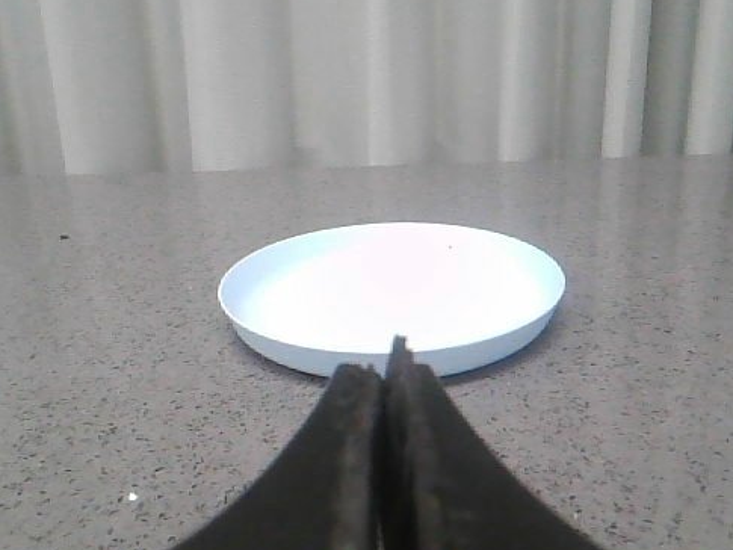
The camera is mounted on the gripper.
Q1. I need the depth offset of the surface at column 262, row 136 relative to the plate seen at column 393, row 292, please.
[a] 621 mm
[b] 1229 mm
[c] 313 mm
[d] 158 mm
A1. [c] 313 mm

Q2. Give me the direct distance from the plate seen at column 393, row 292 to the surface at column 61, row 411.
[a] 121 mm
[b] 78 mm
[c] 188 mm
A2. [c] 188 mm

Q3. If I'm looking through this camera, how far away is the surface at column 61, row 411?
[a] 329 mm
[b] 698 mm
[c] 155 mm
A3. [a] 329 mm

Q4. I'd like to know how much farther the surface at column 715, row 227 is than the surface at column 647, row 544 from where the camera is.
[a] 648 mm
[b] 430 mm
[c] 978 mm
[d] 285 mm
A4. [d] 285 mm

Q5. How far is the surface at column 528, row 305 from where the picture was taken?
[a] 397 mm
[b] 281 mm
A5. [a] 397 mm

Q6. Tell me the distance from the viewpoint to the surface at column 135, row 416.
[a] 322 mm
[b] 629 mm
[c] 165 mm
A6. [a] 322 mm

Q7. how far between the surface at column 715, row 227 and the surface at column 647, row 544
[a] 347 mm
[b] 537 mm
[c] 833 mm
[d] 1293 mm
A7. [a] 347 mm

